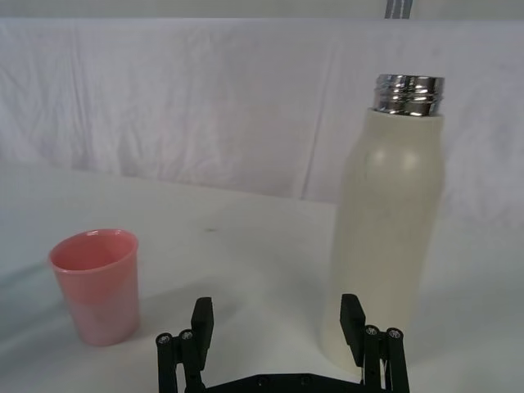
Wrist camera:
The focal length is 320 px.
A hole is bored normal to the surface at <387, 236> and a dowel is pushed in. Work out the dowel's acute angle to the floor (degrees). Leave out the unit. 0
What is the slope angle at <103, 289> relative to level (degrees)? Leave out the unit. 82
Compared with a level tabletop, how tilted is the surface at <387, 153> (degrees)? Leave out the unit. 68
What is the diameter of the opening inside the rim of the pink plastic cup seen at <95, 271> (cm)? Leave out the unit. 6.0
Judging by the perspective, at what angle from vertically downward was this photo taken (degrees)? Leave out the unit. 68
